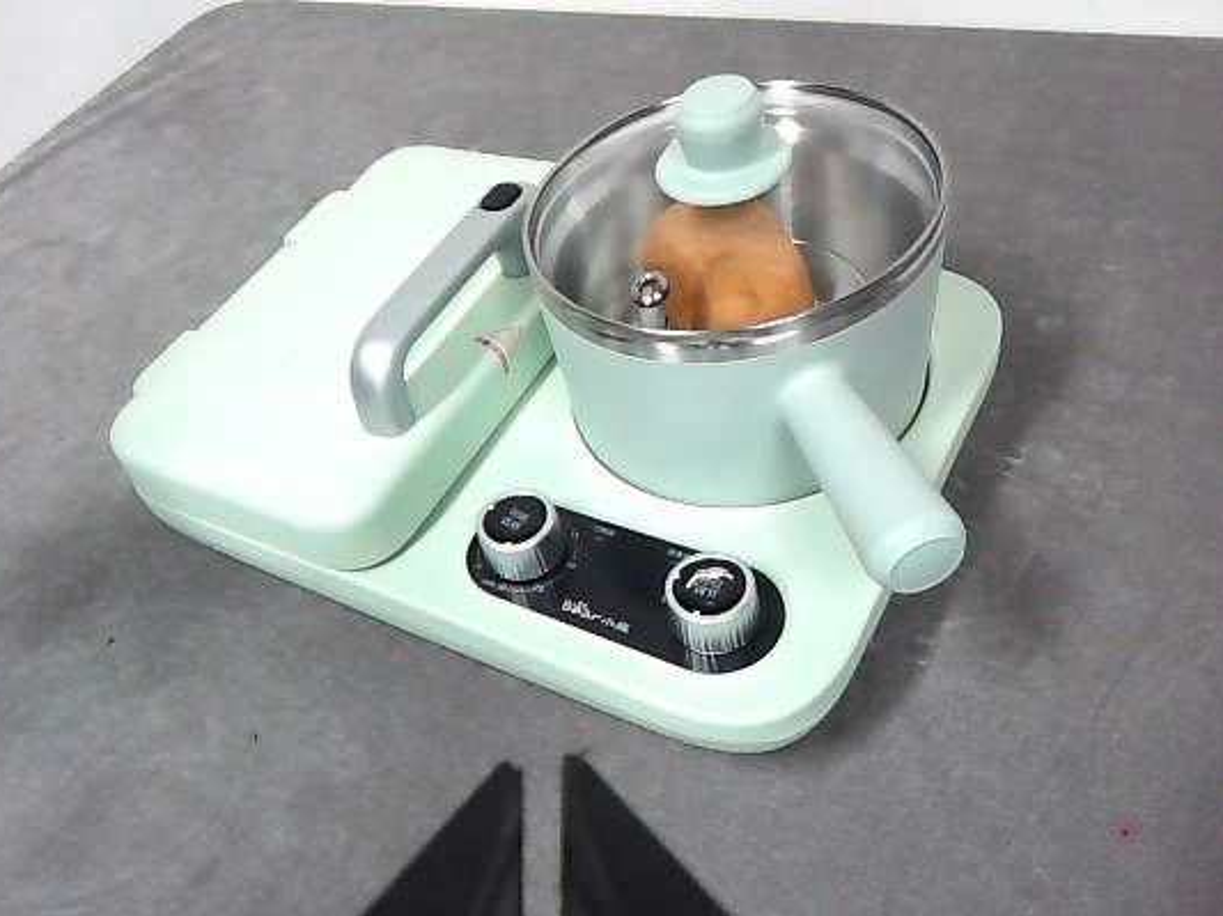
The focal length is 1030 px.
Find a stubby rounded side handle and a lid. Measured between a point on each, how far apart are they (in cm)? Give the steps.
Stubby rounded side handle: at (877, 494), depth ≈ 32.3 cm
Lid: at (737, 193), depth ≈ 37.8 cm
Gap across the image ≈ 11.7 cm
Depth gap = 37.8 - 32.3 = 5.5 cm
Total distance = √(gap across the image² + depth gap²) = √(11.7² + 5.5²) = 12.9 cm
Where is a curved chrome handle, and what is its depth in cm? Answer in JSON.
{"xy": [427, 308], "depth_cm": 42.6}
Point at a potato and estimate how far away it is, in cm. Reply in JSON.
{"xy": [719, 265], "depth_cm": 38.5}
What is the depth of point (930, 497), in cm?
31.7
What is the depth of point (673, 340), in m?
0.358
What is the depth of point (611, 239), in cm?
42.8
